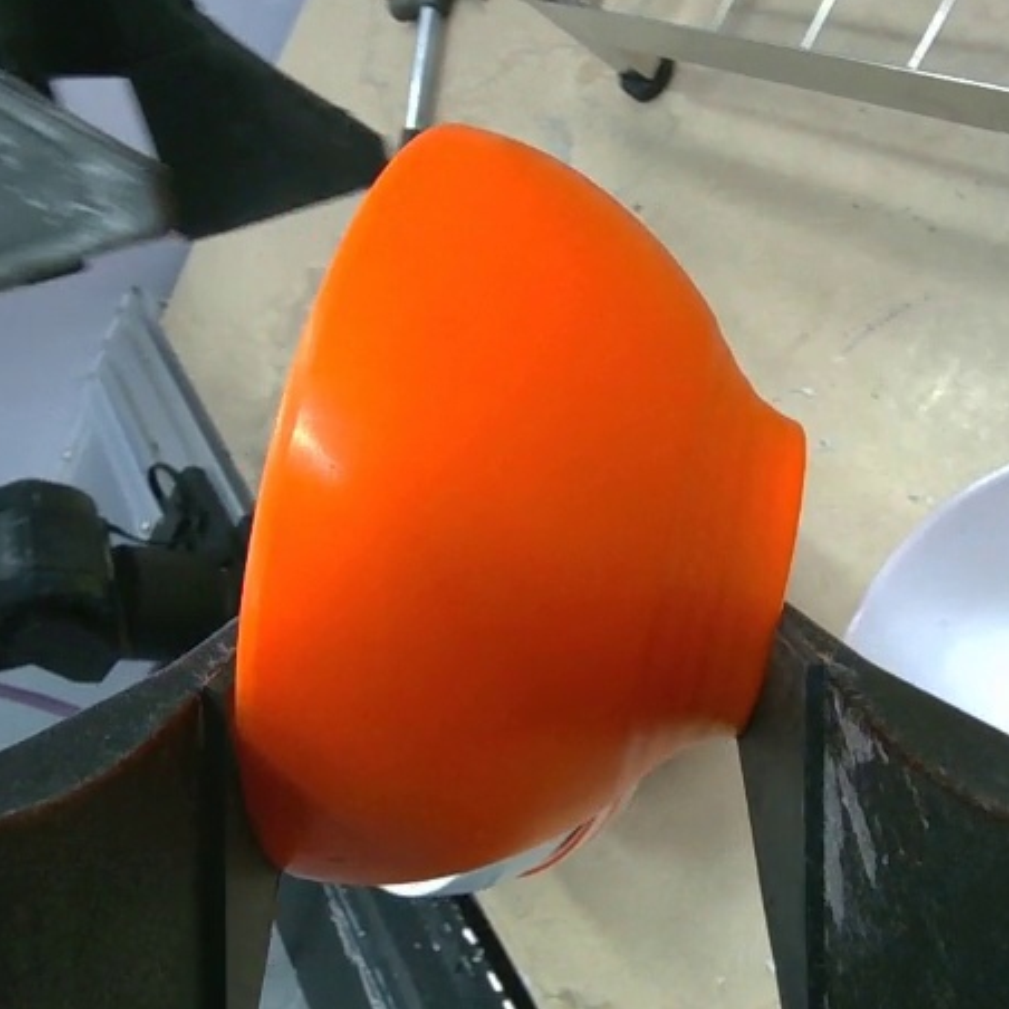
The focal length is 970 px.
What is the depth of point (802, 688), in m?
0.108
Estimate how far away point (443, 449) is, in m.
0.099
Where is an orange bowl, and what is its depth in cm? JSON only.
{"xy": [530, 501], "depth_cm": 10.2}
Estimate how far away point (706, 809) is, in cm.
32.9
